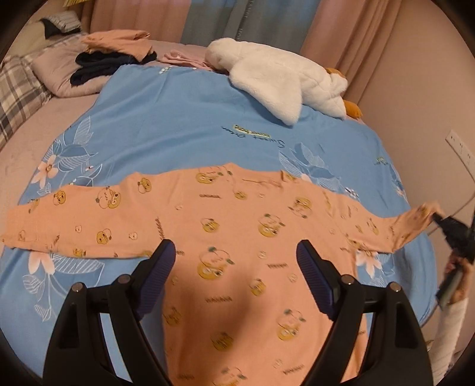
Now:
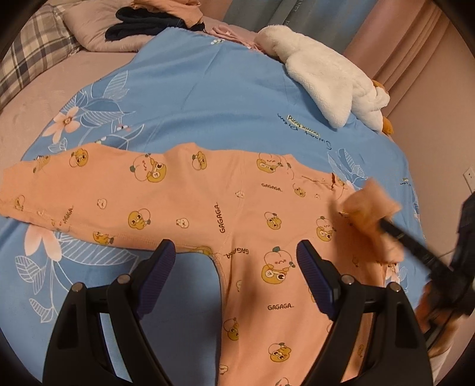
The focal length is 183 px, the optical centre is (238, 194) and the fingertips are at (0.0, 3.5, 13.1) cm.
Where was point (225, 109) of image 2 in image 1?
[169, 135]
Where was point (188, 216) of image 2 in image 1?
[137, 230]
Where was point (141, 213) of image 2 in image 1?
[104, 232]
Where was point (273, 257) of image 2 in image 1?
[209, 256]
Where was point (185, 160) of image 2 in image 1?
[132, 187]
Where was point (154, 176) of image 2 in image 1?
[113, 203]
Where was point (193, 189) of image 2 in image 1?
[140, 209]
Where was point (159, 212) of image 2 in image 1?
[117, 230]
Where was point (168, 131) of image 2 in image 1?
[122, 165]
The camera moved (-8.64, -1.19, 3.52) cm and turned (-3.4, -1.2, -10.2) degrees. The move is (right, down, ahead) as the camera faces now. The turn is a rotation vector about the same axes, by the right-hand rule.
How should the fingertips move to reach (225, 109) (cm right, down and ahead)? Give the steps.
Same point in image 1: (169, 135)
Lens distortion: too large to triangulate
Depth ≈ 30.8 cm
Right of the camera ≈ -2.4 cm
Down from the camera ≈ -15.5 cm
Offset = (right, down, depth) - fingertips = (-2.4, -15.5, 30.8) - (0.0, 3.5, 13.1) = (-2.4, -19.0, 17.7) cm
Would the fingertips close on that exact spot? no
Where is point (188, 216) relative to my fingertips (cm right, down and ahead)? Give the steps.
Same point in image 1: (137, 230)
Lens distortion: too large to triangulate
Depth ≈ 18.8 cm
Right of the camera ≈ -5.3 cm
Down from the camera ≈ 2.3 cm
Offset = (right, down, depth) - fingertips = (-5.3, 2.3, 18.8) - (0.0, 3.5, 13.1) = (-5.3, -1.2, 5.7) cm
Would the fingertips close on that exact spot? no
